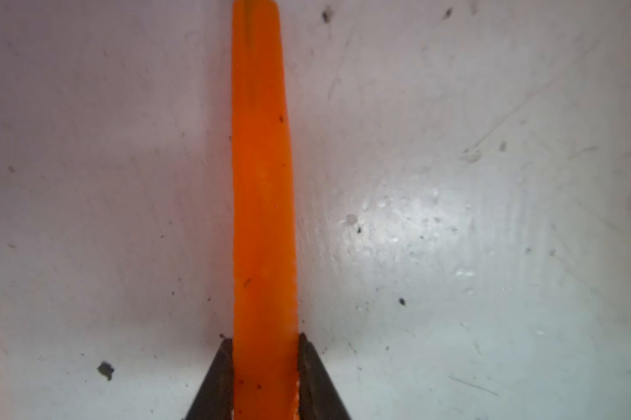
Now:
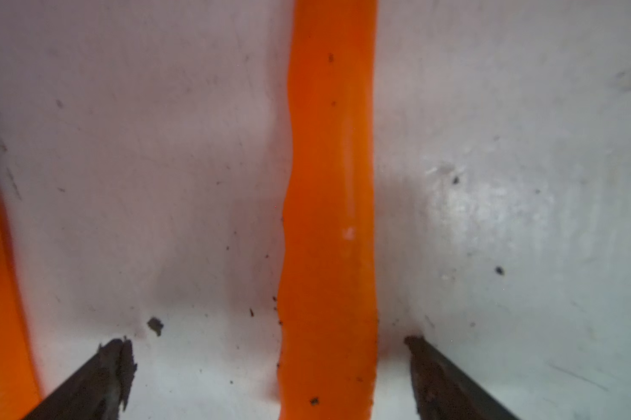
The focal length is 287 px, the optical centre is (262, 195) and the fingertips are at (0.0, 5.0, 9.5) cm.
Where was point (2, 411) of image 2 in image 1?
out of view
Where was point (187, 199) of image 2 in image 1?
[133, 252]
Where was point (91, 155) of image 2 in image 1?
[42, 214]
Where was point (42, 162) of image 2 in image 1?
out of view
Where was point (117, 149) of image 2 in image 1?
[67, 209]
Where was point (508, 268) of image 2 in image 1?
[408, 299]
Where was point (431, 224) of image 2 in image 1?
[344, 265]
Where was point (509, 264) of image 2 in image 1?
[408, 295]
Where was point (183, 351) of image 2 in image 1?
[133, 393]
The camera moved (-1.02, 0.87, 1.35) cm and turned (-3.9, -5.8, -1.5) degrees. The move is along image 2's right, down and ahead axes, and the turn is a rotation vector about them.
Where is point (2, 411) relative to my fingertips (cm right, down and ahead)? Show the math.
Same point in image 1: out of view, so can't triangulate
Estimated depth: about 11.3 cm
Right of the camera: about -10.3 cm
Down from the camera: about 8.0 cm
From the fingertips = (right, down, depth) - fingertips = (-10.3, 8.0, 11.3) - (0.0, 5.0, 9.5) = (-10.3, 3.0, 1.8) cm
Between the fingers? no
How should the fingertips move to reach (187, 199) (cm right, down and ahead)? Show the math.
Same point in image 1: (133, 252)
Lens distortion: small, but non-square pixels can throw off triangulation
Estimated depth: about 8.5 cm
Right of the camera = (x - centre x) * depth / focal length = (187 - 262) * 8.5 / 287 = -2.2 cm
Down from the camera = (y - centre y) * depth / focal length = (199 - 195) * 8.5 / 287 = 0.1 cm
From the fingertips = (right, down, depth) - fingertips = (-2.2, 0.1, 8.5) - (0.0, 5.0, 9.5) = (-2.2, -4.9, -1.0) cm
Between the fingers? no
